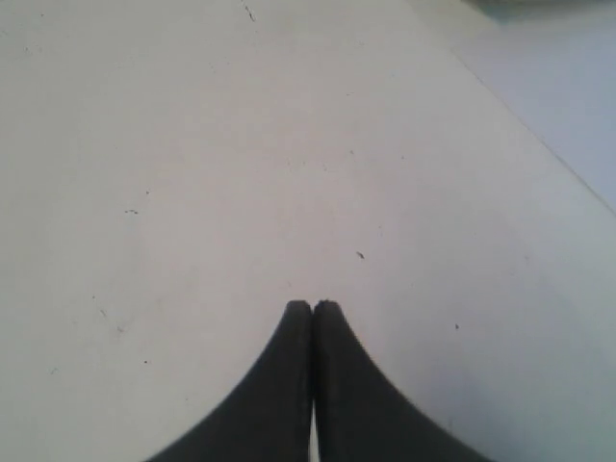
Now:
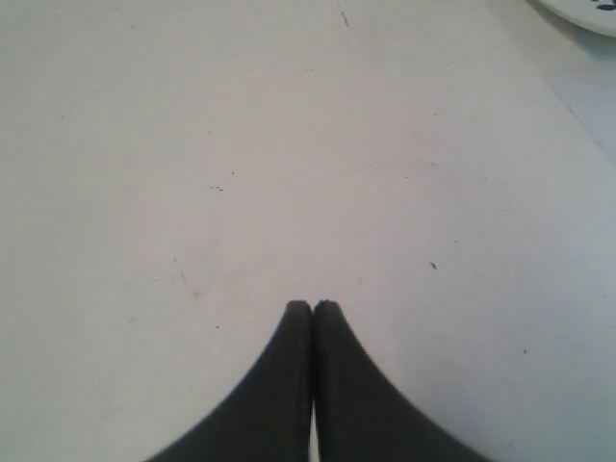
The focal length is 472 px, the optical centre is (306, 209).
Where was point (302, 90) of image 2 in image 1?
[212, 93]
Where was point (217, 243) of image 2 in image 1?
[137, 271]
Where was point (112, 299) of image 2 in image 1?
[28, 352]
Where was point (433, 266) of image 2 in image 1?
[360, 255]
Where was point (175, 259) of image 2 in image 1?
[93, 296]
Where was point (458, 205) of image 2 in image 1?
[379, 189]
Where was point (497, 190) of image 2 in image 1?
[415, 167]
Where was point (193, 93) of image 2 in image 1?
[97, 113]
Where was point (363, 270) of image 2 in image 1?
[291, 273]
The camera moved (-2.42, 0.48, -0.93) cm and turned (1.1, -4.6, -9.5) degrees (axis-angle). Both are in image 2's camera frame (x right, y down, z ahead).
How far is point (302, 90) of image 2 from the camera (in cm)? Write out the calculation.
In image 1: (212, 93)
Lens distortion: small
With the camera's turn undone = (212, 93) rotated by (-1.1, 4.6, 9.5) degrees = (270, 93)
Parallax in x = 270 - 302 = -32 px
Pixels from centre = 270 - 306 = -36 px
Depth = (focal length * move right - pixels from centre * move ahead) / parallax = (472 * (-2.42) - (-36) * (-0.93)) / (-32) = (-1142.24 - 33.48) / (-32) = -1175.72 / (-32) = 36.7 cm
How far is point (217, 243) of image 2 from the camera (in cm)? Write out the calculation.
In image 1: (137, 271)
Lens distortion: small
With the camera's turn undone = (137, 271) rotated by (-1.1, 4.6, 9.5) degrees = (170, 253)
Parallax in x = 170 - 217 = -47 px
Pixels from centre = 170 - 306 = -136 px
Depth = (focal length * move right - pixels from centre * move ahead) / parallax = (472 * (-2.42) - (-136) * (-0.93)) / (-47) = (-1142.24 - 126.48) / (-47) = -1268.72 / (-47) = 27.0 cm
